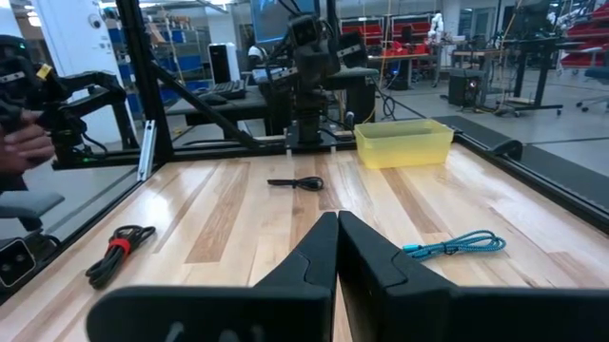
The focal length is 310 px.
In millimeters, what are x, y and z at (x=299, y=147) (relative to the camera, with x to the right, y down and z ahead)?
(-22, -59, 733)

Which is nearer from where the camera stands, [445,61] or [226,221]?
[226,221]

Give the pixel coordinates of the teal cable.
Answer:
(457,245)

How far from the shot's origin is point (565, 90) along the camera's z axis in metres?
4.18

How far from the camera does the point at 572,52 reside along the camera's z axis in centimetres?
383.6

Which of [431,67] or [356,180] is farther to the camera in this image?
[431,67]

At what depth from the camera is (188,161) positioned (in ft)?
2.43

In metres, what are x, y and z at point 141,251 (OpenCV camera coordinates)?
(-0.225, 0.106, 0.411)

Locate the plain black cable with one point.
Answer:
(297, 182)

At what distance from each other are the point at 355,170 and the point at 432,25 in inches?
169.63

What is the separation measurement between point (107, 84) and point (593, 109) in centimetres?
495.8

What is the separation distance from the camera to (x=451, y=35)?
162.84 inches

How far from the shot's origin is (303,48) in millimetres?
538

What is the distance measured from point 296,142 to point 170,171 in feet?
0.96

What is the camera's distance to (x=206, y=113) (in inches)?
29.07

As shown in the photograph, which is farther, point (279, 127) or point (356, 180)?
point (279, 127)

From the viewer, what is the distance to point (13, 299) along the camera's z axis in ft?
1.11

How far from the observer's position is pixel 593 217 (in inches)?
16.36

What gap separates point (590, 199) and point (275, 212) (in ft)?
1.55
